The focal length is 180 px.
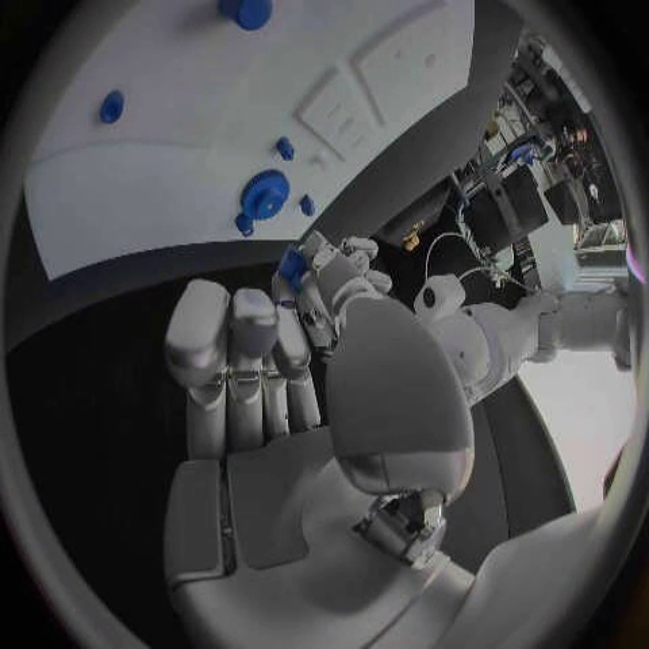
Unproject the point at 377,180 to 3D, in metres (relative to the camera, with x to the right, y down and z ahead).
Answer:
(0.119, -0.236, 0.318)

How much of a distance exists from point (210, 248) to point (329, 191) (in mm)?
199

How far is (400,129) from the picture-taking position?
195 millimetres

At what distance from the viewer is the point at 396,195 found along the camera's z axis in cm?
42.7

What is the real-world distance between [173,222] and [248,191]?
85mm

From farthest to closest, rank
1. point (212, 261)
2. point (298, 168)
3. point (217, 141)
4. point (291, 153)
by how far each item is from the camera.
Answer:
point (212, 261), point (298, 168), point (291, 153), point (217, 141)

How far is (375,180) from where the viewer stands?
1.028ft

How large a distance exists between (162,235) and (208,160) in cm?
8.7

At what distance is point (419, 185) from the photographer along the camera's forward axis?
43.4cm

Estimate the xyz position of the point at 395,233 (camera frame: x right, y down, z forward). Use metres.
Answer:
(0.600, -0.578, 1.301)

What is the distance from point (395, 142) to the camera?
0.223 meters

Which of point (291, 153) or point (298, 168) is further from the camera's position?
point (298, 168)

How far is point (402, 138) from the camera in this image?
0.720 ft

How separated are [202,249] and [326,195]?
0.206m

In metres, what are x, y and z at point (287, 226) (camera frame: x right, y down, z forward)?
(-0.056, -0.135, 0.294)

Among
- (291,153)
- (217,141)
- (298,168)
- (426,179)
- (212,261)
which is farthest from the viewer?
(426,179)

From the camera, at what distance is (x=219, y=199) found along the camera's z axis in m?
0.163

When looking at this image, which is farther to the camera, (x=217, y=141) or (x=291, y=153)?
(x=291, y=153)

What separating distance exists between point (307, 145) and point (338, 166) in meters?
0.076

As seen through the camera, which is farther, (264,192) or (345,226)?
(345,226)

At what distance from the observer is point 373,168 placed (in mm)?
273

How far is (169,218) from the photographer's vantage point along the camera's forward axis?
0.135 m

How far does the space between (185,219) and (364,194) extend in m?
0.337
